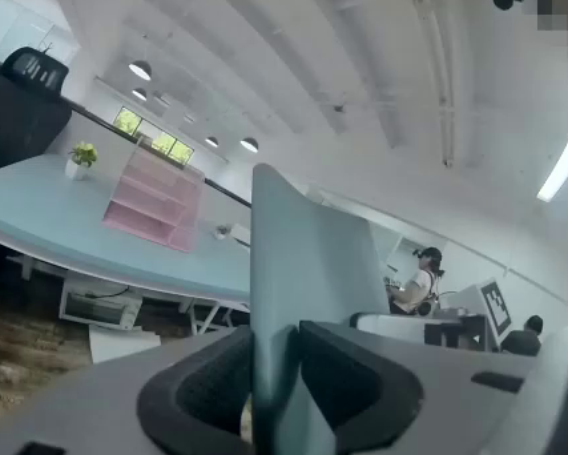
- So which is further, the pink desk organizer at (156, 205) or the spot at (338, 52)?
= spot at (338, 52)
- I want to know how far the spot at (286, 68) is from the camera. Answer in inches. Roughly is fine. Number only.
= 121
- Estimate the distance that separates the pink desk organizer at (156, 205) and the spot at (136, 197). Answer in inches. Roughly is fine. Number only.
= 3
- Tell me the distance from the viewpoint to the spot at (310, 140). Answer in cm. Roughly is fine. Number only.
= 475
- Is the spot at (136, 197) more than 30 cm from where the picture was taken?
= Yep
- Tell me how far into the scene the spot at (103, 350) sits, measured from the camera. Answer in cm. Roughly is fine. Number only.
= 68
